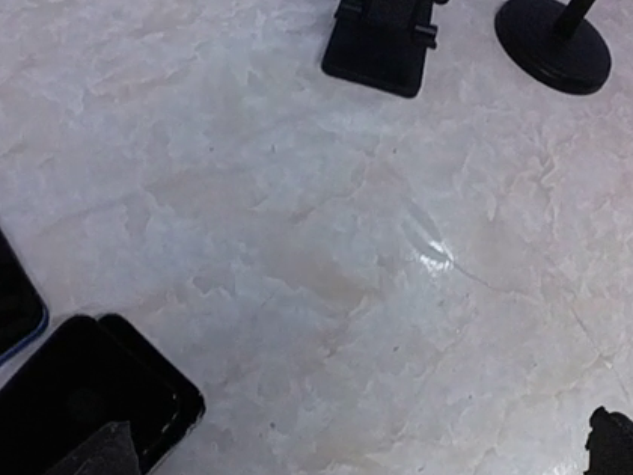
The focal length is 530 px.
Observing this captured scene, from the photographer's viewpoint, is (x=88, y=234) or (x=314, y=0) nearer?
(x=88, y=234)

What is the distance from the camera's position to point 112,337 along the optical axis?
24.0cm

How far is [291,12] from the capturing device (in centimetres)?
37.4

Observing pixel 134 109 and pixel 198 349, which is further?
pixel 134 109

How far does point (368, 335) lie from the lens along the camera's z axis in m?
0.276

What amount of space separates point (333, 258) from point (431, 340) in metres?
0.069

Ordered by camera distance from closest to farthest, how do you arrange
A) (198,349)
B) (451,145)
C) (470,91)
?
1. (198,349)
2. (451,145)
3. (470,91)

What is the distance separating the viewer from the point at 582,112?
38.2 cm

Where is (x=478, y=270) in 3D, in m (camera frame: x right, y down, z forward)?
(0.095, 0.020, 0.303)

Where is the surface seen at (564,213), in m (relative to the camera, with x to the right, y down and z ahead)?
(0.167, -0.014, 0.333)

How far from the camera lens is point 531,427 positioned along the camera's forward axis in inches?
10.42

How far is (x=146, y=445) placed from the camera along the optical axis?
222mm

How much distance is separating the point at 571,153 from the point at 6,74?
40.8cm

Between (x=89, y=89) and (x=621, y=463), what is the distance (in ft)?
1.115

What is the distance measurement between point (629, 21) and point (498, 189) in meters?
0.318

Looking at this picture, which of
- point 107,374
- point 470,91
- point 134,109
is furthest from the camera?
point 470,91

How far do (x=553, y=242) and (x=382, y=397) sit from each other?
155 mm

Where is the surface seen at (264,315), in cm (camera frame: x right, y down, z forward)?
(-2.7, 4.0, 27.2)

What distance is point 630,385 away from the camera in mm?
283

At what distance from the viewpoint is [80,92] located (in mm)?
315

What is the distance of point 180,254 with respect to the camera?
279 mm

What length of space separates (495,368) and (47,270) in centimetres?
24.8
